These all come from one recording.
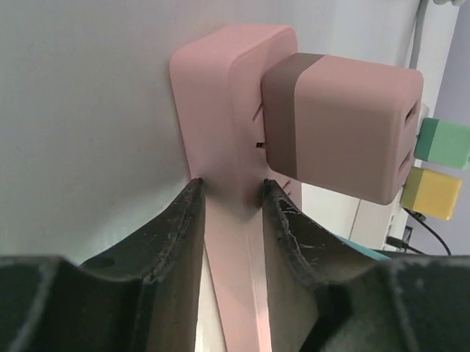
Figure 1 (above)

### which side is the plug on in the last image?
right

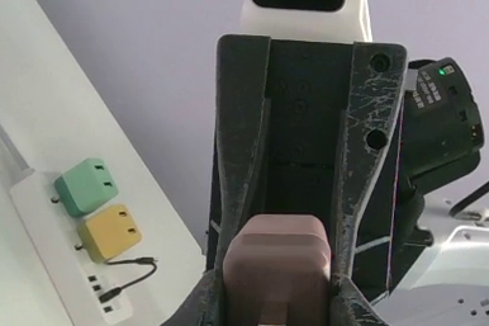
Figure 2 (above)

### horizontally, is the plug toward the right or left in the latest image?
left

